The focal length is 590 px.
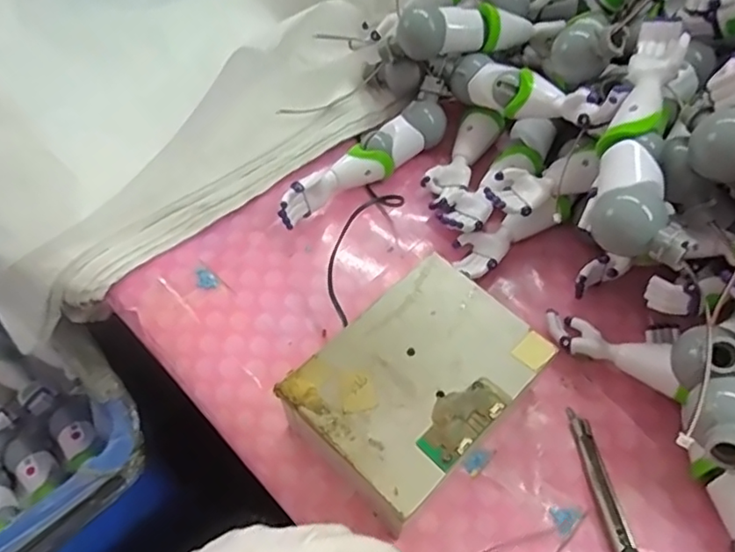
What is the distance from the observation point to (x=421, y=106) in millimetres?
448

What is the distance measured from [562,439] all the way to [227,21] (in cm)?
45.8

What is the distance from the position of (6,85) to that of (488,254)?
423mm

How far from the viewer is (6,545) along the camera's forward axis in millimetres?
369

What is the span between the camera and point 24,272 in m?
0.425

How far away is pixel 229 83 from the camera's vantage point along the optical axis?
413 millimetres

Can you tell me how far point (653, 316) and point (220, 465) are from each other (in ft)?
1.436

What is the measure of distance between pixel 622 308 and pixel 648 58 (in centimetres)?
15.6

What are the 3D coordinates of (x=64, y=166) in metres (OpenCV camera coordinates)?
(-0.242, -0.087, 0.475)

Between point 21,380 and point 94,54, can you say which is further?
point 21,380

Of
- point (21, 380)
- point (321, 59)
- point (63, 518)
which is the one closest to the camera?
point (63, 518)

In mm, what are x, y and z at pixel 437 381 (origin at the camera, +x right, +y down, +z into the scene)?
(37, 56, 314)

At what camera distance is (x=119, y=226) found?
41.6cm

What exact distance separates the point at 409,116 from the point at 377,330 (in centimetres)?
19.3

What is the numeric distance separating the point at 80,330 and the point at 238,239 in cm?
14.5

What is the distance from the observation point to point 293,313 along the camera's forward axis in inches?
15.54

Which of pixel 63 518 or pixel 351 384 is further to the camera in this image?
pixel 63 518

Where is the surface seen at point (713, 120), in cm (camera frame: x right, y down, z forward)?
(17.5, -7.8, 30.1)

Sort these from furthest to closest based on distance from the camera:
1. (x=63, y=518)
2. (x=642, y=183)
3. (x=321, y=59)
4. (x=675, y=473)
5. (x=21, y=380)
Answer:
1. (x=21, y=380)
2. (x=321, y=59)
3. (x=63, y=518)
4. (x=675, y=473)
5. (x=642, y=183)

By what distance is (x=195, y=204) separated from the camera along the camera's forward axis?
433 mm

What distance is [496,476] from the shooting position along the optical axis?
34.1 cm

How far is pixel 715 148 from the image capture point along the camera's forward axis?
300 mm

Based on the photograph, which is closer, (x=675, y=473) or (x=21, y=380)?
(x=675, y=473)
